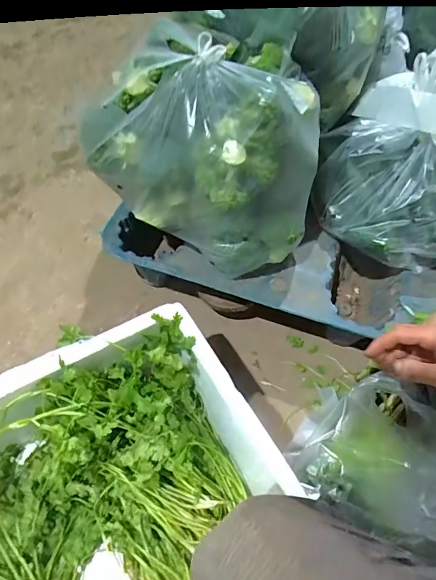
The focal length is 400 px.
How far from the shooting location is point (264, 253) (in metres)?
0.669

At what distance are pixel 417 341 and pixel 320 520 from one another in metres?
0.236

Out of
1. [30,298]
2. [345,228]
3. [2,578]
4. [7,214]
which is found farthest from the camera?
[7,214]

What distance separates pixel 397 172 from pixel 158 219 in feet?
1.457

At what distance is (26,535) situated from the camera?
1.736 ft

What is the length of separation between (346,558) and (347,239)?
554mm

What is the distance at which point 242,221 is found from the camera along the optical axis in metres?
0.607

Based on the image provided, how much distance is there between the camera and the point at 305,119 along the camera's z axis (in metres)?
0.553

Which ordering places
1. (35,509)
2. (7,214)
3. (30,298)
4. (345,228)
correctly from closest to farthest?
(35,509) < (345,228) < (30,298) < (7,214)

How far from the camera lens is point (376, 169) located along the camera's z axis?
0.749 meters

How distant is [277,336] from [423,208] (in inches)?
13.97

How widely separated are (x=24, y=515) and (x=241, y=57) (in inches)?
28.42

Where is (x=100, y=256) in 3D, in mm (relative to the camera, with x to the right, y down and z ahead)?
(-252, -71, 853)

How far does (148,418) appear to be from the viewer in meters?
0.547

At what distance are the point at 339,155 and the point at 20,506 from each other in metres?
0.761

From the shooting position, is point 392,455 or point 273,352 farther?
point 273,352

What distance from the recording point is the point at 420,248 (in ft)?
2.280

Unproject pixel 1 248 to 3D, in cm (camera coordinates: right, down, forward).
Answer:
(-48.1, -9.3, 88.6)

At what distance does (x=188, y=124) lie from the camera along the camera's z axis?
56.0cm

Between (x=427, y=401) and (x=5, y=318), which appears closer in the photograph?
(x=427, y=401)

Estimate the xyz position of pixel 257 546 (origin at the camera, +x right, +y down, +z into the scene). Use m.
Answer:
(0.029, 0.189, 0.294)

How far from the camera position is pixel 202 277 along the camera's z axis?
0.709 meters
